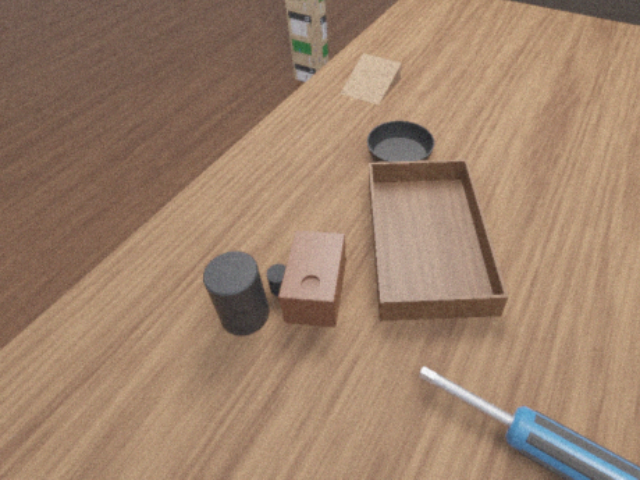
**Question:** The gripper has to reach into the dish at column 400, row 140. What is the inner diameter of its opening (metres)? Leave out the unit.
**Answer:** 0.065

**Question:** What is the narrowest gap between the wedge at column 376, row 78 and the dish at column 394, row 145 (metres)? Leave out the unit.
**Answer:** 0.062

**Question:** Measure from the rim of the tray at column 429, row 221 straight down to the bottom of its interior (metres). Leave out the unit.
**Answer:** 0.023

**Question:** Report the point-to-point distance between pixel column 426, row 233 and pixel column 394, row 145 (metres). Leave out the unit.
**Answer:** 0.122

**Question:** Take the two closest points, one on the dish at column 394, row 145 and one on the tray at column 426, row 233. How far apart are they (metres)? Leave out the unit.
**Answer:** 0.005

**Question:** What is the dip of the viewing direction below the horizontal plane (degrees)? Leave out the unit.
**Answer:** 50

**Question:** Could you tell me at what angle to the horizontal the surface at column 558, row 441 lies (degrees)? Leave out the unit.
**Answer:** 7

